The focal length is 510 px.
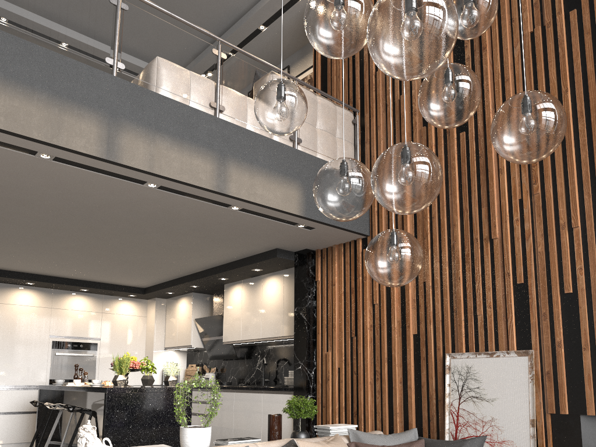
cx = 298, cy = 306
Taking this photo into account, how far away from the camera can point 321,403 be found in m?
5.33

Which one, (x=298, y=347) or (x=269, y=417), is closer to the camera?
(x=269, y=417)

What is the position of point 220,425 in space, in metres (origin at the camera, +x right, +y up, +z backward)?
(-0.98, -1.52, -6.48)

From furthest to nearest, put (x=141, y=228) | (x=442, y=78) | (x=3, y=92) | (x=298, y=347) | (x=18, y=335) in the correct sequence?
(x=18, y=335)
(x=298, y=347)
(x=141, y=228)
(x=3, y=92)
(x=442, y=78)

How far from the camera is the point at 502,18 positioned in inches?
164

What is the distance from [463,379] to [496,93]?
2.33 m

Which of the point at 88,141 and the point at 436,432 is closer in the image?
the point at 88,141

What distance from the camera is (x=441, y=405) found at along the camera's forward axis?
13.9 ft

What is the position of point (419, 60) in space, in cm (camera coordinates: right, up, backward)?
(31, 62, -129)

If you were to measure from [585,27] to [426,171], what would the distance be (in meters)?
3.08

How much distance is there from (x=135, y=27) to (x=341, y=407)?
12.1 ft

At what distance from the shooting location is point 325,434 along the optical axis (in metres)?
4.22

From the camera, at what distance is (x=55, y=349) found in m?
7.43

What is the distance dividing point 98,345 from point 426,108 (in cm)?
703

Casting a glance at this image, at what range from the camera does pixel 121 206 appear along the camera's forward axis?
4.24 meters

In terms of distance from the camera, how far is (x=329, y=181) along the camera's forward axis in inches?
72.7

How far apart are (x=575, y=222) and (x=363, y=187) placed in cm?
242

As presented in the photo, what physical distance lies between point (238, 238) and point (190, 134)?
4.96 ft

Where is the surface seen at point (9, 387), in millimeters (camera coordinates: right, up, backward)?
(-3967, -1118, -6993)

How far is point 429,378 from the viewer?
434 centimetres

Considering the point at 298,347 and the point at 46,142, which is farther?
the point at 298,347

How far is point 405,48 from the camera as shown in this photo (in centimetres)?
127

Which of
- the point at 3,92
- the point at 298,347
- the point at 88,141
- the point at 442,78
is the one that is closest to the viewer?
the point at 442,78
